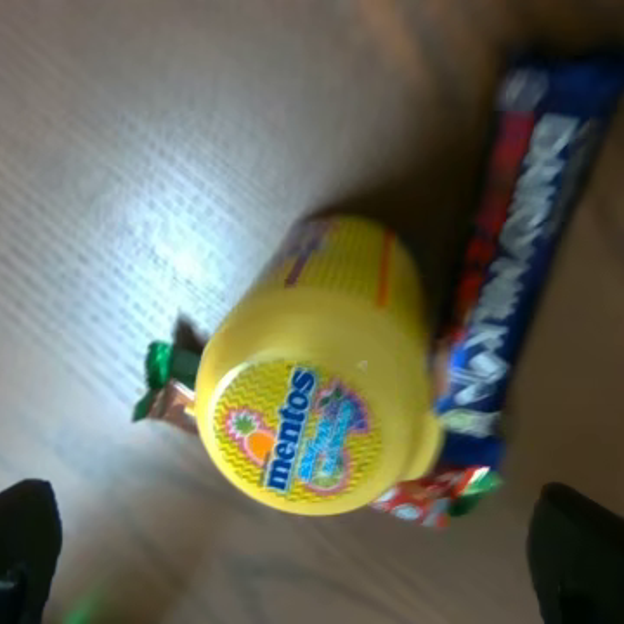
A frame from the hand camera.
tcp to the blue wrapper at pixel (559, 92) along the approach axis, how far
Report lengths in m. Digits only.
0.094
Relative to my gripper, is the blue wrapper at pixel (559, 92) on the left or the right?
right
